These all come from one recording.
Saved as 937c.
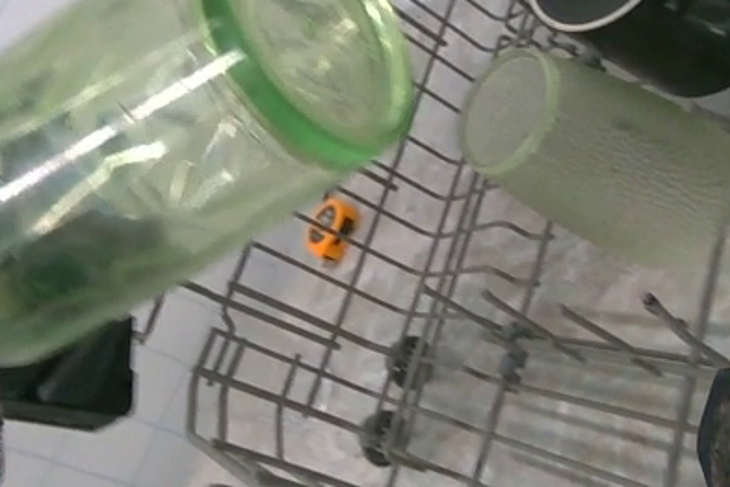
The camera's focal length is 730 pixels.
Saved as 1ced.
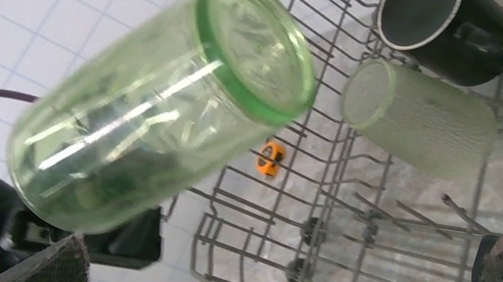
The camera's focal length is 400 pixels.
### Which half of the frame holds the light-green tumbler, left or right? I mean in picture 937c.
left

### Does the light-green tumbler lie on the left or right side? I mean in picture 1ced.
left

